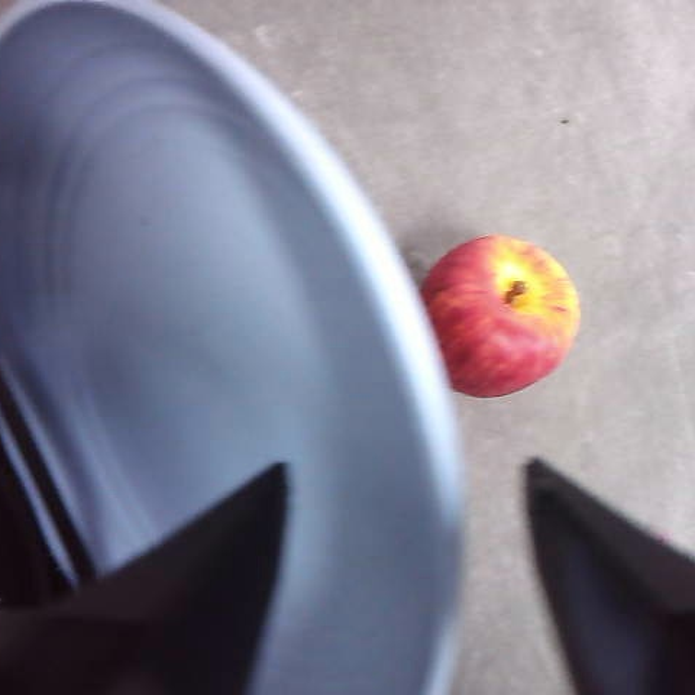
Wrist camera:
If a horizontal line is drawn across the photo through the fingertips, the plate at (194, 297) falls above it.
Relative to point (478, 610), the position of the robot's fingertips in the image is higher.
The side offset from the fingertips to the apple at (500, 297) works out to 4 centimetres right.
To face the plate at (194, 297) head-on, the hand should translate 6 centimetres left and 2 centimetres up.
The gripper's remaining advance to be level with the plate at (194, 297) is 7 centimetres.
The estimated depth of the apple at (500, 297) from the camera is 28 centimetres.
